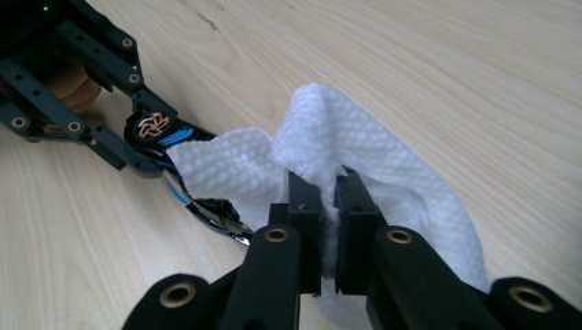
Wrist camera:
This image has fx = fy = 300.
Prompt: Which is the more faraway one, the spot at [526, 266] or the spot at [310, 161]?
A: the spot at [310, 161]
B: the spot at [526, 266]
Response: B: the spot at [526, 266]

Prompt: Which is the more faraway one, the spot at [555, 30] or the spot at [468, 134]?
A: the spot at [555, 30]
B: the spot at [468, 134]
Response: A: the spot at [555, 30]

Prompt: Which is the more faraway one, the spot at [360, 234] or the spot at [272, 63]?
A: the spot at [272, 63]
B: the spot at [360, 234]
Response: A: the spot at [272, 63]

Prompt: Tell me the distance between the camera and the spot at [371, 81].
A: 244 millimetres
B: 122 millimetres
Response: A: 244 millimetres

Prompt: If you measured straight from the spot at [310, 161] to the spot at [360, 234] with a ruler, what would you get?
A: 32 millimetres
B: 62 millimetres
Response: A: 32 millimetres

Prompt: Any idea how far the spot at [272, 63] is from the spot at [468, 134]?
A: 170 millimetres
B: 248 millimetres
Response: A: 170 millimetres

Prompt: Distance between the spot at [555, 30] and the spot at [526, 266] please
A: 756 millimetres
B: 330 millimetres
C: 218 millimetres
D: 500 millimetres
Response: C: 218 millimetres

